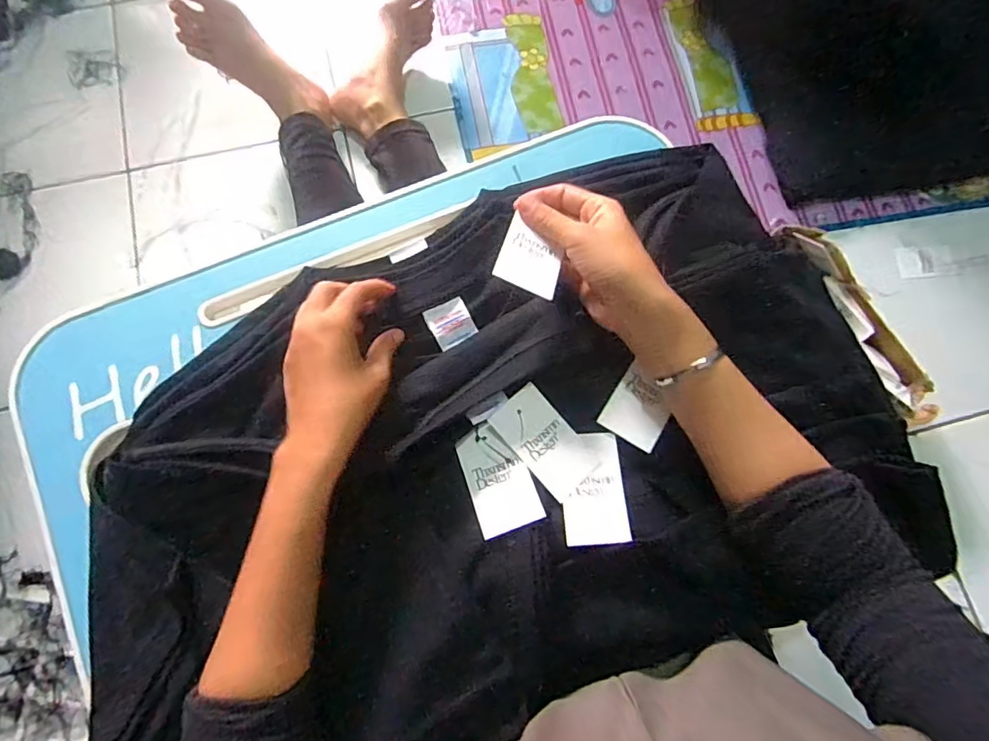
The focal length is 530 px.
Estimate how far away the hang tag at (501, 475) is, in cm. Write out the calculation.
Edges: (478, 425), (518, 529)
True size ≈ 8.0 cm
Apparent size = √((518 − 478)² + (529 − 425)²) = 111 px
Distance from the camera = focal length × true size ÷ apparent size = 530 × 8.0 ÷ 111 = 38.2 cm
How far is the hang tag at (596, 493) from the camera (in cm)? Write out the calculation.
Edges: (587, 433), (600, 545)
True size ≈ 8.3 cm
Apparent size = √((600 − 587)² + (545 − 433)²) = 113 px
Distance from the camera = focal length × true size ÷ apparent size = 530 × 8.3 ÷ 113 = 38.9 cm
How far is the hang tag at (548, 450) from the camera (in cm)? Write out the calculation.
Edges: (507, 399), (581, 482)
True size ≈ 8.2 cm
Apparent size = √((581 − 507)² + (482 − 399)²) = 111 px
Distance from the camera = focal length × true size ÷ apparent size = 530 × 8.2 ÷ 111 = 39.2 cm
